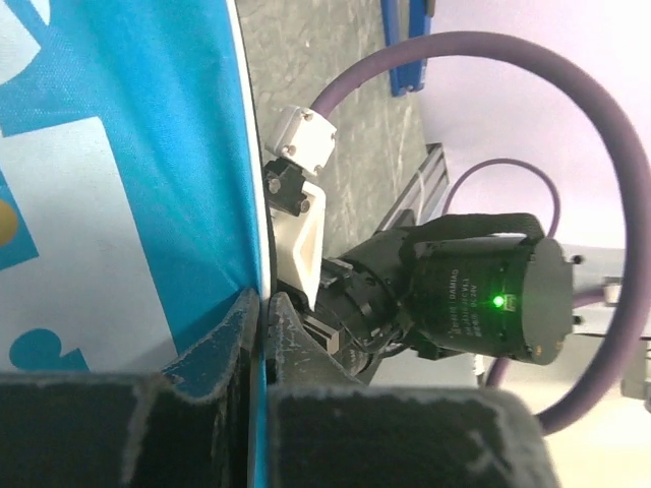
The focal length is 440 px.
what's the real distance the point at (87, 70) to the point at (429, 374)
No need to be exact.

They're about 61 centimeters apart.

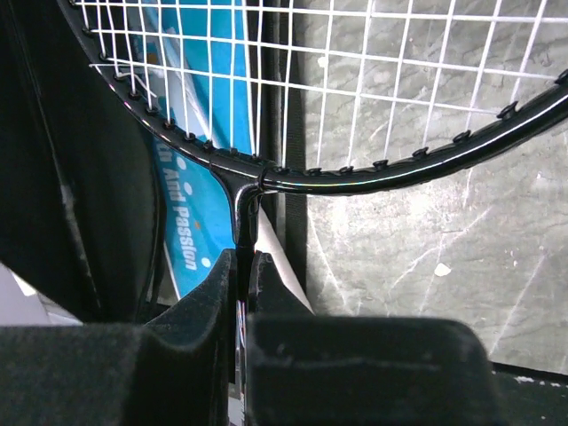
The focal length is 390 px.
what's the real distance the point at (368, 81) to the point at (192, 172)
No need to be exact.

They're about 17 centimeters apart.

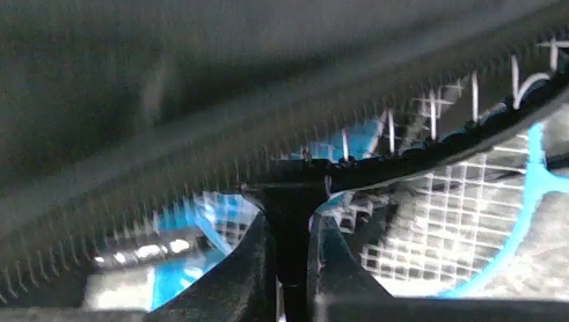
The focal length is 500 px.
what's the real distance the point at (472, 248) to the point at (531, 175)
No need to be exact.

They're about 7 centimeters apart.

